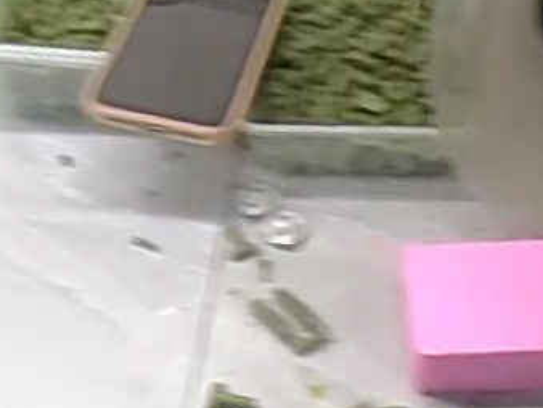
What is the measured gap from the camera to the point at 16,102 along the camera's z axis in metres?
0.632

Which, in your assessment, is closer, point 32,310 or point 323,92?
point 32,310

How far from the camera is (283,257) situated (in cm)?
55.3

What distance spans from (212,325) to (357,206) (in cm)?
11.1

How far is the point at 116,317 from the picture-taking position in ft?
1.729

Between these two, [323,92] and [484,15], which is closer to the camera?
[484,15]

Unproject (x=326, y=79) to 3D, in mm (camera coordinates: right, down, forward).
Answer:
(33, -73, 623)

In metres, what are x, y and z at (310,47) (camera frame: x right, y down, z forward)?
(0.024, -0.092, 0.626)

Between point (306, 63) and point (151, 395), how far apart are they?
0.750ft

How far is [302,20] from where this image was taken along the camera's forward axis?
645mm

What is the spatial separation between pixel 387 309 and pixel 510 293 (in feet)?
0.211

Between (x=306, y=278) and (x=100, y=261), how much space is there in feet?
0.355

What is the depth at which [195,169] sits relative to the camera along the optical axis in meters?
0.606

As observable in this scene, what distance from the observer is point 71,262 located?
55.5 cm

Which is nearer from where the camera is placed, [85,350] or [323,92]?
[85,350]

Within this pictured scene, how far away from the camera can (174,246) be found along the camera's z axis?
56.1 centimetres

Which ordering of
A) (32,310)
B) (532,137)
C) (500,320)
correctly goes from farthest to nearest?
(532,137), (32,310), (500,320)

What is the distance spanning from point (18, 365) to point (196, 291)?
94 millimetres

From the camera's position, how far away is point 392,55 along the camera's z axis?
2.053 ft

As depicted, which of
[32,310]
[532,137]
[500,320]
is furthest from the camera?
[532,137]

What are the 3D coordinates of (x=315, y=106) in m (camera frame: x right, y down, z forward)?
(0.026, -0.056, 0.613)

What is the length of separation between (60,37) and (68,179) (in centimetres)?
9.3

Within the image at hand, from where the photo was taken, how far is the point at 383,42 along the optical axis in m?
0.630
